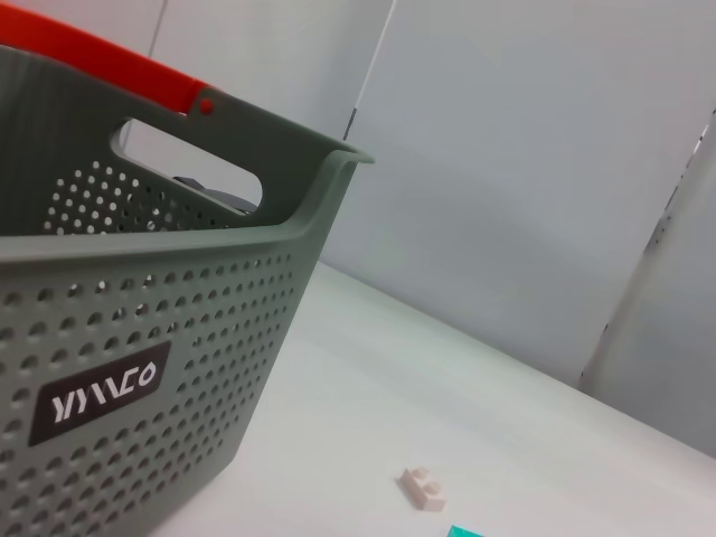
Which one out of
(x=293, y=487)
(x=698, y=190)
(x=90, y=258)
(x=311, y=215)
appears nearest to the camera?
(x=90, y=258)

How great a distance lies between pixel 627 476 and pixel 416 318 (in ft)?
0.997

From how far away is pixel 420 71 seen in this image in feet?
2.789

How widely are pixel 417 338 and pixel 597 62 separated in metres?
0.381

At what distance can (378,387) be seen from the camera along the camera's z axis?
0.583 metres

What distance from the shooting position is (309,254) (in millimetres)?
332

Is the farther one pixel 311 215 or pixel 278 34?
pixel 278 34

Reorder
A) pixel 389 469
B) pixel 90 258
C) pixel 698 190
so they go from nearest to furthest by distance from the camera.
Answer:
1. pixel 90 258
2. pixel 389 469
3. pixel 698 190

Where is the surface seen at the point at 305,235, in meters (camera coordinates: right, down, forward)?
(-0.019, -0.016, 0.291)

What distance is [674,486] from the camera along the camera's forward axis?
24.86 inches

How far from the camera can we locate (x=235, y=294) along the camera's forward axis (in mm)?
273

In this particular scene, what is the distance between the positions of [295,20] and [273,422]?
0.428 metres

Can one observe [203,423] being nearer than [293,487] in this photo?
Yes

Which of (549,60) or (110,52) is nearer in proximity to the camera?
(110,52)

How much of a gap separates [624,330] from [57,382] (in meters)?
0.751

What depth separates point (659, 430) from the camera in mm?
828

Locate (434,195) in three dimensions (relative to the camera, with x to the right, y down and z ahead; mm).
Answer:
(107, -99, 865)

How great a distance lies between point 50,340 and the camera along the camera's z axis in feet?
0.622

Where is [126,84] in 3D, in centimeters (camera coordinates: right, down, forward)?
(-13.9, -11.7, 42.8)

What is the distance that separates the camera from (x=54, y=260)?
0.559 feet

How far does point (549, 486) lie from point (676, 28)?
53.9 cm

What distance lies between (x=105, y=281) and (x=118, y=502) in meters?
0.108

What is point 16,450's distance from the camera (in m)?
0.198
